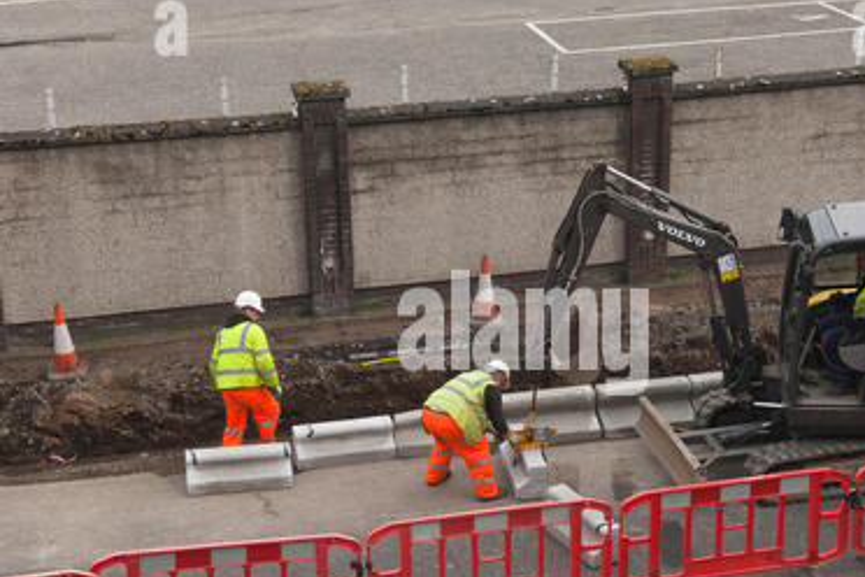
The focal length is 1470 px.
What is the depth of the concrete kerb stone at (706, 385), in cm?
1512.5
